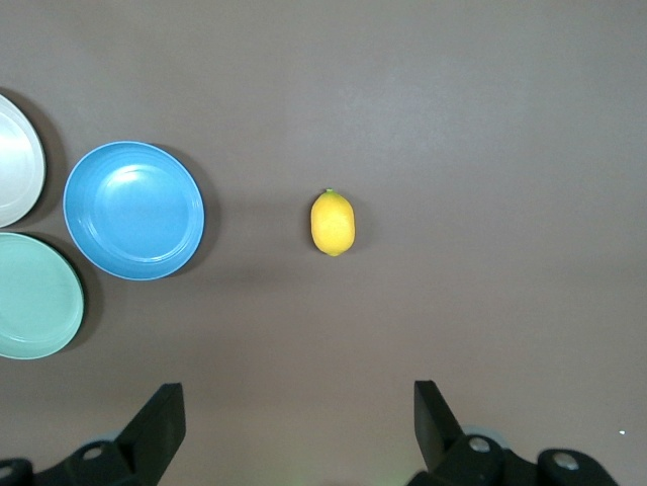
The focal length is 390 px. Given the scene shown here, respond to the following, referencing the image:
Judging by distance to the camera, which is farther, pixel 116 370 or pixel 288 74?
pixel 116 370

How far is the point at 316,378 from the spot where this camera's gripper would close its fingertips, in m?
0.489

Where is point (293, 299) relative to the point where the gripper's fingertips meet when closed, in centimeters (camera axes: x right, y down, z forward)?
(-3.9, 2.4, 43.7)

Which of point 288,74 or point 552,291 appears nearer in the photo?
point 288,74

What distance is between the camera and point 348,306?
603mm

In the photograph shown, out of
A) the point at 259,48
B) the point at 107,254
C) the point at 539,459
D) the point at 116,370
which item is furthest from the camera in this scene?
the point at 116,370

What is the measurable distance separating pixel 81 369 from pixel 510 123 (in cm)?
75.6

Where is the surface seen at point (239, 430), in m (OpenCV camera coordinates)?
(-0.145, 0.310, 0.649)

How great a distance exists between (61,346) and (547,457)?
2.225 ft

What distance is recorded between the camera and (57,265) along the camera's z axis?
57.1cm

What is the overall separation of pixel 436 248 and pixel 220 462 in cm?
50.7

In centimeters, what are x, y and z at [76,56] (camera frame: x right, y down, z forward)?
(-34.1, -25.7, 52.9)

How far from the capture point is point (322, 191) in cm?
56.7

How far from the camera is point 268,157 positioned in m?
0.556

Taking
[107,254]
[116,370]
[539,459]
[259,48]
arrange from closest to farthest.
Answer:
[539,459]
[259,48]
[107,254]
[116,370]

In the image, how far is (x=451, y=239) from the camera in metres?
0.580

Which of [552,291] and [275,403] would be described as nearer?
[552,291]

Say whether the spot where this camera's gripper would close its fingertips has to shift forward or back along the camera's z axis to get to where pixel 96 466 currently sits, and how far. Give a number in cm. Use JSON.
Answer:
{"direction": "back", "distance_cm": 6.6}

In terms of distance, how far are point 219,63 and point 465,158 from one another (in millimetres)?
366

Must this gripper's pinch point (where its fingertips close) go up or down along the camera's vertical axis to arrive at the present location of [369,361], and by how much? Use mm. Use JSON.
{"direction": "down", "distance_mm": 127}

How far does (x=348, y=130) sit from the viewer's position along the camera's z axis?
1.798 feet

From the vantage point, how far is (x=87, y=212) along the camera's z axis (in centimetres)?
56.0

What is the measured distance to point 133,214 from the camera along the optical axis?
56.7 centimetres

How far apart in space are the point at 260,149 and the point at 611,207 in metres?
0.517

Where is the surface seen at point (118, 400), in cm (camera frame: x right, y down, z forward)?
(-34.1, 25.6, 63.8)

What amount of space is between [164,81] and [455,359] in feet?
1.961

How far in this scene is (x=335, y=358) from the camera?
621 millimetres
